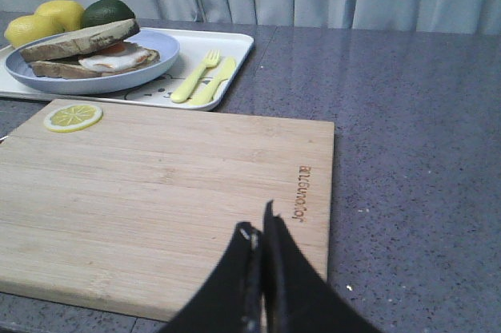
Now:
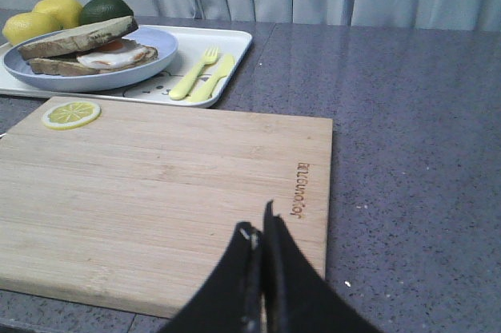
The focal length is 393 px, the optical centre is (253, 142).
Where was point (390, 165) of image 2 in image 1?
[391, 169]
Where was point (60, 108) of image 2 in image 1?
[62, 110]
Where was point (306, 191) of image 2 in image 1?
[308, 194]
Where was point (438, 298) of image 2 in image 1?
[440, 302]
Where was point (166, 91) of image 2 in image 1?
[168, 94]
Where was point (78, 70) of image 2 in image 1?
[80, 73]
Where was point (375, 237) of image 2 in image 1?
[377, 241]
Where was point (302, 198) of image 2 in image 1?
[303, 202]
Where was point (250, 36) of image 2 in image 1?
[251, 39]
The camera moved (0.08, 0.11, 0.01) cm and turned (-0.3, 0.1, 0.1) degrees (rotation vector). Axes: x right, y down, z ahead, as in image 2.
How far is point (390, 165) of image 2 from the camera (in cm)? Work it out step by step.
Same point in image 1: (391, 169)
Lens distortion: small
Without the rotation = (391, 169) rotated by (0.3, -0.1, -0.1) degrees = (390, 167)
Disparity in y = 167 - 165 = 2 px, too small to triangulate
Depth by eye ≈ 38.0 cm
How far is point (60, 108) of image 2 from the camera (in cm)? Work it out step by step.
Same point in image 1: (62, 110)
Lens distortion: small
Without the rotation = (62, 110) rotated by (0.3, -0.1, -0.1) degrees = (61, 108)
Disparity in x = 61 - 60 = 1 px, too small to triangulate
Depth by eye ≈ 43.9 cm
